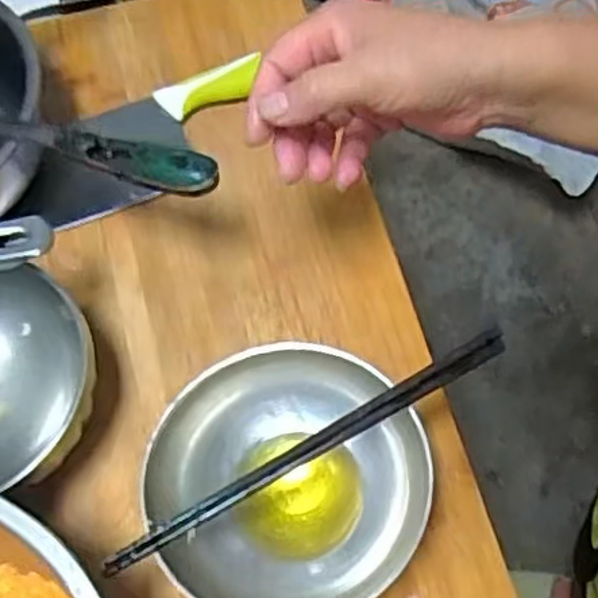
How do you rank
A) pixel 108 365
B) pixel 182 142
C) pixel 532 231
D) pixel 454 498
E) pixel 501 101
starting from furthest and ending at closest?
pixel 532 231 → pixel 182 142 → pixel 108 365 → pixel 454 498 → pixel 501 101

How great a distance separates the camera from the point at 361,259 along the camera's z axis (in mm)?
547

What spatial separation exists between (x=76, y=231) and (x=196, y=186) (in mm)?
155

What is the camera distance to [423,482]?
421 mm

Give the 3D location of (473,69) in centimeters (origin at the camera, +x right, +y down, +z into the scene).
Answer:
(8.3, -10.8, 38.0)

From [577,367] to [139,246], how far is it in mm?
1021

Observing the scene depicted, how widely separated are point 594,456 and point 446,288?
394mm

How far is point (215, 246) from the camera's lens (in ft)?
1.878

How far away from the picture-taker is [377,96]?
1.256 feet

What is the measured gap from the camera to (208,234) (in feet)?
1.891

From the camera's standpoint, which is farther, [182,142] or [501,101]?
[182,142]

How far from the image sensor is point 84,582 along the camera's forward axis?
0.383 meters

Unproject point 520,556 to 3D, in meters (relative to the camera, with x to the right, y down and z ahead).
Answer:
(0.342, 0.399, 1.191)

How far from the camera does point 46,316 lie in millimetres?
529

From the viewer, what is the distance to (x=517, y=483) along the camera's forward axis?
50.05 inches

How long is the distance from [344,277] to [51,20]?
12.69 inches

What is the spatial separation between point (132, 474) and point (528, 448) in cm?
86.5

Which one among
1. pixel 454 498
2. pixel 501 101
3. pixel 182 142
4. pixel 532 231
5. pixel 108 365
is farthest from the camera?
pixel 532 231

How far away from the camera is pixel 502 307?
4.684ft

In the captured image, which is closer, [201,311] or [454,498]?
[454,498]

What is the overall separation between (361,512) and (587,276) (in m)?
1.104

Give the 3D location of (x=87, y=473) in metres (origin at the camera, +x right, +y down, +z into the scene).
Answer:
(-0.128, 0.108, 0.512)
